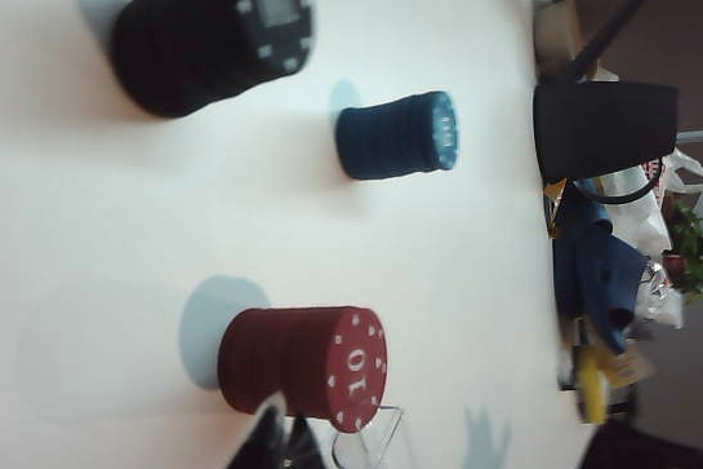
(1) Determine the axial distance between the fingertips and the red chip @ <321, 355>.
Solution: Around 7.7 cm
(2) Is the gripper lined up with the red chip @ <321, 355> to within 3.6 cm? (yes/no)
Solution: No
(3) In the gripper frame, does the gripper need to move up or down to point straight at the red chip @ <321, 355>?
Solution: Down
